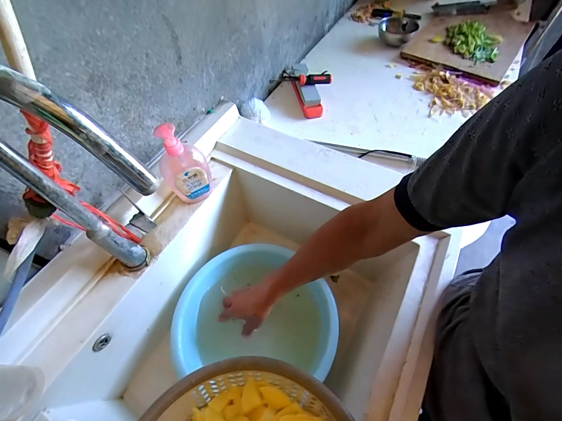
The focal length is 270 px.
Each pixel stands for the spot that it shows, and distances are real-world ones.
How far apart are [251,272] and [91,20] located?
55.4 cm

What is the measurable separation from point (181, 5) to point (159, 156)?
28.8 centimetres

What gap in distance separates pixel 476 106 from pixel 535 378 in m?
0.77

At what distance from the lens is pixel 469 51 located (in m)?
0.92

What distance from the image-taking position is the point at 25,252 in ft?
1.18

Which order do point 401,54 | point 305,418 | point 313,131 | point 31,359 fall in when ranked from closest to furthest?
point 305,418, point 31,359, point 313,131, point 401,54

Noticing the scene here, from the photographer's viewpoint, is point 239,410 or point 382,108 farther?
point 382,108

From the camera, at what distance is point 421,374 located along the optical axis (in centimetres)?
40.2

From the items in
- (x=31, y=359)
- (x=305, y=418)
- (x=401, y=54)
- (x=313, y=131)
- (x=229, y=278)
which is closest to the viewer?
(x=305, y=418)

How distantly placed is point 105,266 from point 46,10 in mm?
410

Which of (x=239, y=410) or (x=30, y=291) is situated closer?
(x=239, y=410)

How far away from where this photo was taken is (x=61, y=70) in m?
0.38

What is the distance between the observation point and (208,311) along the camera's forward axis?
619 millimetres

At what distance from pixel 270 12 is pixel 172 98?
1.271 feet

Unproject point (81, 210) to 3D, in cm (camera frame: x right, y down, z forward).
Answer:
(-28.3, 0.0, 38.0)

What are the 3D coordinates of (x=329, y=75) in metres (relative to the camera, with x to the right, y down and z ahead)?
(0.154, -0.429, 0.847)

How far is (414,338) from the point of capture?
430 mm

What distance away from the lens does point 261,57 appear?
0.78 m

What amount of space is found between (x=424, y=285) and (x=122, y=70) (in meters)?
0.64

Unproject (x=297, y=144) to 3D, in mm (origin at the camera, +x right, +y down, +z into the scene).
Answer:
(41, -167, 673)

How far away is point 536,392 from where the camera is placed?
238 millimetres

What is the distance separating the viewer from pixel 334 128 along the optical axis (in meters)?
0.80

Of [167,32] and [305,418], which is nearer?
[305,418]
